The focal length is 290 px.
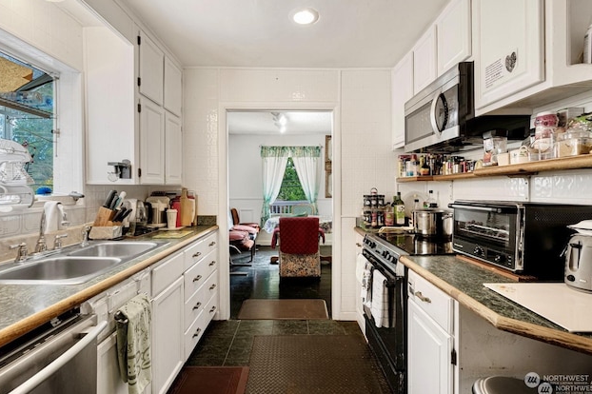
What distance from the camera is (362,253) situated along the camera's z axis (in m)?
2.43

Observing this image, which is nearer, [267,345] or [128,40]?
[128,40]

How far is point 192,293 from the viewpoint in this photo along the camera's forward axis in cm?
217

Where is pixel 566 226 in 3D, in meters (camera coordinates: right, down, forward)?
(1.07, 0.12, 1.16)

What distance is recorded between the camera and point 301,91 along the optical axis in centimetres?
288

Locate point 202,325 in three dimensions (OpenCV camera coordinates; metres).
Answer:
(-0.77, 1.06, 2.41)

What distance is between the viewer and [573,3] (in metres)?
1.10

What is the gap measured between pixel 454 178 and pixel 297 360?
176 centimetres

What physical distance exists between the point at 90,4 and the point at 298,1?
1.19 metres

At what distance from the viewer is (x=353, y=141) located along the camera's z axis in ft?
9.57

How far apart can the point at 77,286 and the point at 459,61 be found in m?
2.22

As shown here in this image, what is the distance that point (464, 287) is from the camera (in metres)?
1.12

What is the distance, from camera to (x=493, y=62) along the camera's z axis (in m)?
1.42

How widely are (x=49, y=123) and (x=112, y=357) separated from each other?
5.17 ft

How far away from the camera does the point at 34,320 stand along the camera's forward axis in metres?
0.85

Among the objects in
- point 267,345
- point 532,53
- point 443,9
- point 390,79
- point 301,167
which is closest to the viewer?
point 532,53

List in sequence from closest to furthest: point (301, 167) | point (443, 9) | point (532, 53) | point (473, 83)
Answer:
point (532, 53)
point (473, 83)
point (443, 9)
point (301, 167)

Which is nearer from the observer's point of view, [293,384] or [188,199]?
[293,384]

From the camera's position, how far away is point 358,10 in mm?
1953

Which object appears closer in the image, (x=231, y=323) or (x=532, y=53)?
(x=532, y=53)

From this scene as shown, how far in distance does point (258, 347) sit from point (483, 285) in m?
1.85

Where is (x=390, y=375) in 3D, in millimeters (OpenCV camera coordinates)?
(577, 1087, 1780)

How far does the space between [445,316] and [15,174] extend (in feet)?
7.21
